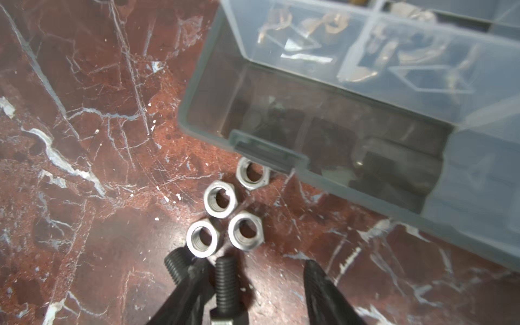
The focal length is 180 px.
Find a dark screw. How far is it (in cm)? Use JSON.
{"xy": [226, 288], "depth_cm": 11.8}
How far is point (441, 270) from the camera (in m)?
0.110
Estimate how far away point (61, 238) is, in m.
0.168
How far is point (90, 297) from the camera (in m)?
0.156
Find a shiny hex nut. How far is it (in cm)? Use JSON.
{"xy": [246, 244], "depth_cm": 12.2}
